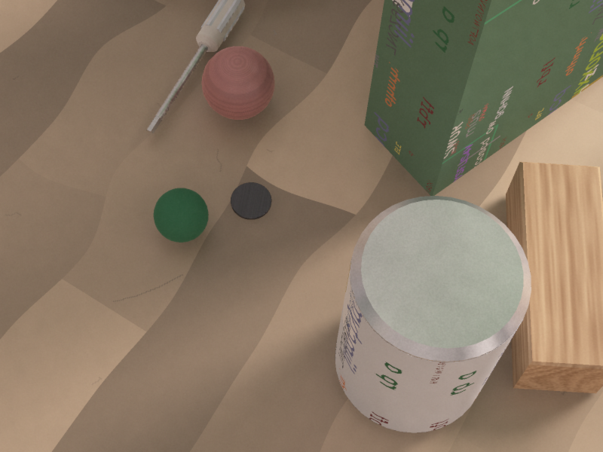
Operator: From the viewpoint of this shot, is the coin @ 251,200 under 100 cm away? Yes or no?
Robot: Yes.
Operator: Is it more than 30 cm from the camera to the point at 595,323? Yes or no?
Robot: Yes.
Operator: For this photo, is the ball @ 238,83 or the can @ 428,311 closer to the camera?
Robot: can
Operator: Is the point at 520,30 further away from the camera than the point at 74,192? Yes or no?
Robot: No.
Operator: How far away does the point at 255,190 sit from the point where this was shot? Measure in cm. Number only.
Robot: 55.7
